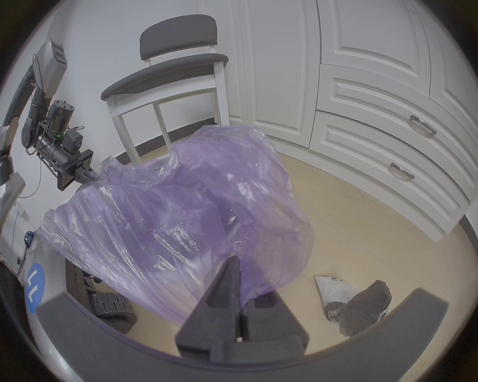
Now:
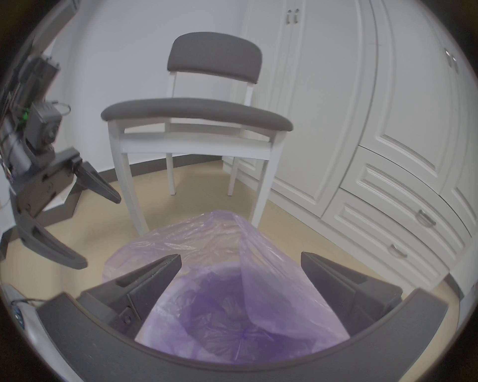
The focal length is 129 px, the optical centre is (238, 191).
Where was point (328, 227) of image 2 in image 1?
[319, 156]
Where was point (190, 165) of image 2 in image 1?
[188, 135]
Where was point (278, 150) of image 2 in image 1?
[221, 77]
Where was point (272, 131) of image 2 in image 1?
[211, 65]
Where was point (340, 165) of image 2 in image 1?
[310, 88]
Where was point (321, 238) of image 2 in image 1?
[314, 169]
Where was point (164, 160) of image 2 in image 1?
[164, 136]
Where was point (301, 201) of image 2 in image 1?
[287, 136]
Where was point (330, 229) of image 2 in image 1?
[322, 158]
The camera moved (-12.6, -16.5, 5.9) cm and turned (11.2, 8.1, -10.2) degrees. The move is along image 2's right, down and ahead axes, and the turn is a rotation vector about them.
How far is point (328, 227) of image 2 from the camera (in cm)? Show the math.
Match in image 1: (319, 156)
Lens distortion: too large to triangulate
Depth by eye ≈ 53.4 cm
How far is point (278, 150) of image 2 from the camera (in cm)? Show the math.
Match in image 1: (221, 77)
Lens distortion: too large to triangulate
Depth by eye ≈ 26.4 cm
